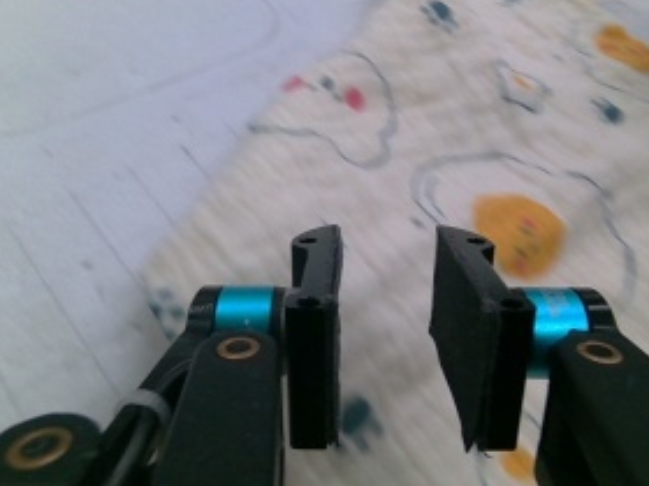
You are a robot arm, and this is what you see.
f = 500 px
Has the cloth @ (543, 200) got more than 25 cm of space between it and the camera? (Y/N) N.
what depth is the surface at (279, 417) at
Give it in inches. 2.4
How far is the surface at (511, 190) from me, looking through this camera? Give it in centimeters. 19.8
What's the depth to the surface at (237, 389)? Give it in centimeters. 6.3
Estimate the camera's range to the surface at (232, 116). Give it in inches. 7.5
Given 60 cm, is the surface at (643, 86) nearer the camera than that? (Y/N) Y.
